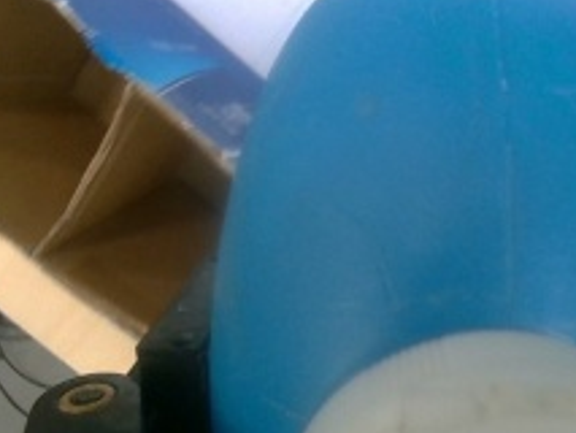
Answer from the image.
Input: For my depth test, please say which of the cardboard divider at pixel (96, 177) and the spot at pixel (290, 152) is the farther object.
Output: the cardboard divider at pixel (96, 177)
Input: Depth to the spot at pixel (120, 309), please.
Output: approx. 0.291m
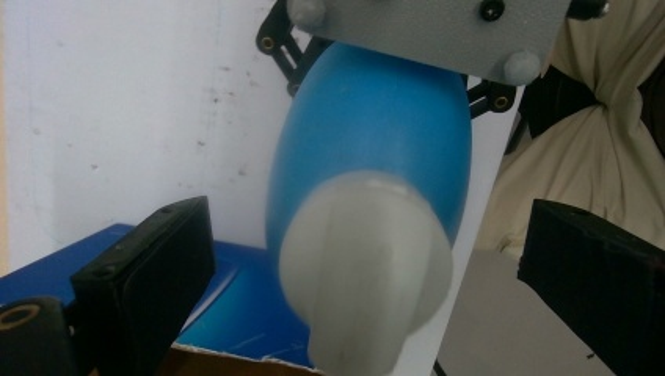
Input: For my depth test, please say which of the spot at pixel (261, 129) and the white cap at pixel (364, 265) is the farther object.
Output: the spot at pixel (261, 129)
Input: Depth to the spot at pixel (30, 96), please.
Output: approx. 0.339m
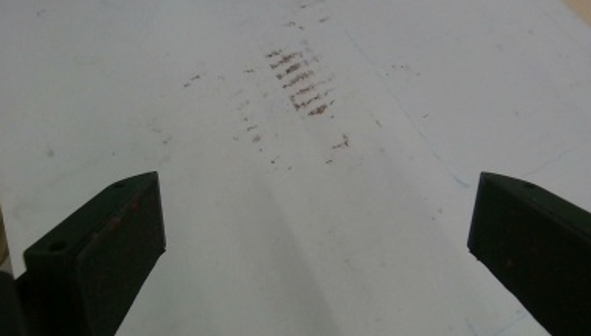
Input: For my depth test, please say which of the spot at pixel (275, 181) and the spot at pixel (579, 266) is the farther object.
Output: the spot at pixel (275, 181)
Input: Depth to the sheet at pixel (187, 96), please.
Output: approx. 0.273m
